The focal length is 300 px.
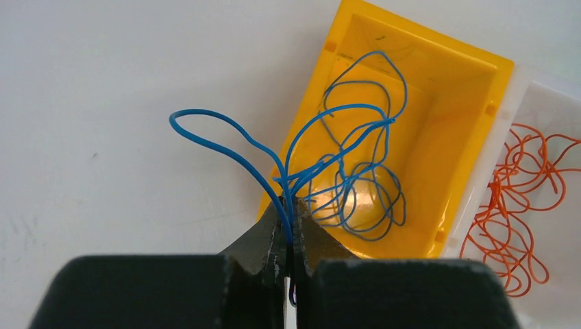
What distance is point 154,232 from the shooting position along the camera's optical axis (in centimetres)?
26.4

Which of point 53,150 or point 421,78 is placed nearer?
point 421,78

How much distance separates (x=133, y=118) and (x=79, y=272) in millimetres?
265

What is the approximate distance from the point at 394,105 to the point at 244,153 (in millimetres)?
137

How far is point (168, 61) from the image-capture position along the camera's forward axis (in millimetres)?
261

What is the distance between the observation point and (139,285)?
0.102 ft

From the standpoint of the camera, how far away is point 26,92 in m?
0.263

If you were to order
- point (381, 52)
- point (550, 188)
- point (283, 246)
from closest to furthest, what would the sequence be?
point (283, 246), point (381, 52), point (550, 188)

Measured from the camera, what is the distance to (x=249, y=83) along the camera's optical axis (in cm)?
26.1

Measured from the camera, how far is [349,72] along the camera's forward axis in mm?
256

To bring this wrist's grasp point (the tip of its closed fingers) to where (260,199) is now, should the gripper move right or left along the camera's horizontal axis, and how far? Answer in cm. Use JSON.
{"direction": "left", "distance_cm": 2.9}

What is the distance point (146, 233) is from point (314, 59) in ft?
0.703

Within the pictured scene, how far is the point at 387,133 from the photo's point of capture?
0.255 meters

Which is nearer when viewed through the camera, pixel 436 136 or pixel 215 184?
pixel 436 136

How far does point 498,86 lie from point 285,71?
0.159 m

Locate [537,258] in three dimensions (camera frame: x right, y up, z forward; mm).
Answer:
(215, -81, 260)

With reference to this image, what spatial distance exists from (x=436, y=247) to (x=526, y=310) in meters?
0.159

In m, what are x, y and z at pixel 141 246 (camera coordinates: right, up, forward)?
(-0.137, -0.071, 0.264)

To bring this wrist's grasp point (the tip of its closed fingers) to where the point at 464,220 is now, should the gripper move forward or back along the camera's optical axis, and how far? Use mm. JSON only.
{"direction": "forward", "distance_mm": 34}

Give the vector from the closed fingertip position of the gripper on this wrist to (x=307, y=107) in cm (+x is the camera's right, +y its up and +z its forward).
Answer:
(0.9, 5.5, 3.4)

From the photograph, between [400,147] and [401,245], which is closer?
[401,245]

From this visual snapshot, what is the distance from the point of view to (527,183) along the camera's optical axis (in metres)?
0.240

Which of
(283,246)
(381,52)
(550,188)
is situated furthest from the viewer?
(550,188)

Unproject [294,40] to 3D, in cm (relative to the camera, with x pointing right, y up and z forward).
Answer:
(0.0, 11.1, 26.0)

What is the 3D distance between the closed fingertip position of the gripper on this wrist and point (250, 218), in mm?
123

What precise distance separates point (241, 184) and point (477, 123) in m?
0.184

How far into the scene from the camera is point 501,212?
253 mm
